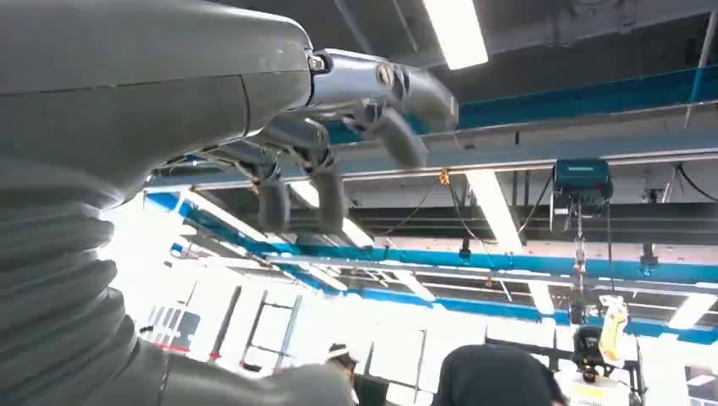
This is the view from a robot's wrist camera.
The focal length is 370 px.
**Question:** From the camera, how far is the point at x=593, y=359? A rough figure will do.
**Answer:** 150 centimetres

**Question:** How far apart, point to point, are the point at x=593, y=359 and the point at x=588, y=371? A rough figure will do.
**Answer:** 6 centimetres

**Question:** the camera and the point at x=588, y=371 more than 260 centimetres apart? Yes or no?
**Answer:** no

